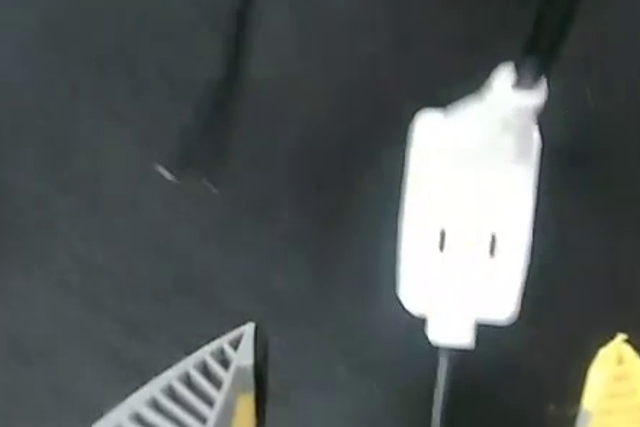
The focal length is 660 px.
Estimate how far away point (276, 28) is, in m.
0.172
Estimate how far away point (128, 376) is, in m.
0.180
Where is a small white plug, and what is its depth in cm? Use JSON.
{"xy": [475, 150], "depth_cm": 14.4}
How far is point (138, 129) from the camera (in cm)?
17.6
